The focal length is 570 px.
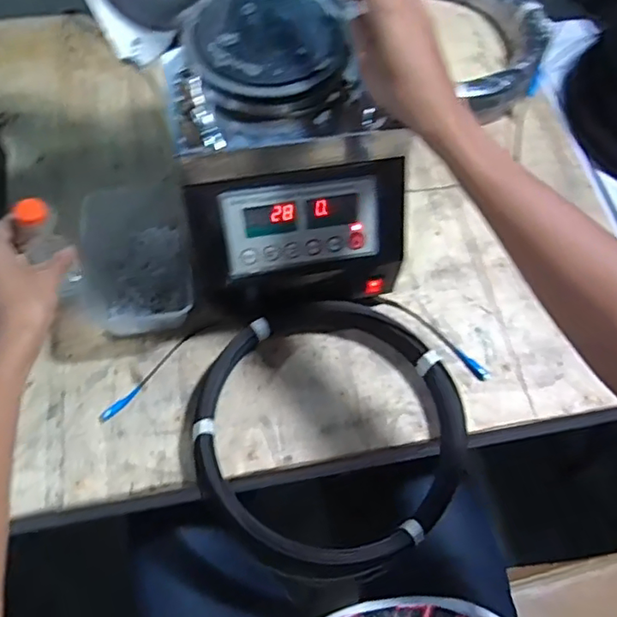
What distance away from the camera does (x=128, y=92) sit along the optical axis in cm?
81.3

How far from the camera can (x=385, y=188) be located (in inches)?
22.01

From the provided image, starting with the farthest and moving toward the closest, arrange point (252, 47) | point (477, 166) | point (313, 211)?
point (313, 211) → point (252, 47) → point (477, 166)

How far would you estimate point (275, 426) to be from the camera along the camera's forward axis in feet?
2.05

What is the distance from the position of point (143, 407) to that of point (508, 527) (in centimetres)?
90.5

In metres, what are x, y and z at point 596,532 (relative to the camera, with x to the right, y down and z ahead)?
(0.570, 0.444, 1.119)

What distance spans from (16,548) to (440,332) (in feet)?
3.12

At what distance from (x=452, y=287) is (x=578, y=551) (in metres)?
0.75

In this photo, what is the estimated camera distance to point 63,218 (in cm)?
72.2

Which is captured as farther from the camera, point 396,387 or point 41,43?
point 41,43

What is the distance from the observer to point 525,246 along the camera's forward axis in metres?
0.40

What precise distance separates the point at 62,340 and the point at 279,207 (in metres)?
0.30

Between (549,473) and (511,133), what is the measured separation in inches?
28.69

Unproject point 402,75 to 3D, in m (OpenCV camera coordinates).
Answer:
(0.071, -0.177, 0.430)

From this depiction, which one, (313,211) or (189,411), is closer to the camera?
(313,211)

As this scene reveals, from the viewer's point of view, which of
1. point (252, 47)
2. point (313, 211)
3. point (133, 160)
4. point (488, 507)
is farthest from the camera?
point (488, 507)

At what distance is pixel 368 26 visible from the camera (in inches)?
17.20

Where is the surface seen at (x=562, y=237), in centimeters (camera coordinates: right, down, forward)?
(17.4, -4.9, 38.8)

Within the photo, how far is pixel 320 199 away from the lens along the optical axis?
553mm

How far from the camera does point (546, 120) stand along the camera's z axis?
2.710 ft

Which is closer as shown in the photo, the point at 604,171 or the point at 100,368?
the point at 100,368

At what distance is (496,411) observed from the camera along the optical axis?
0.64 metres

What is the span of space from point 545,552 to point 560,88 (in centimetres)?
89.4
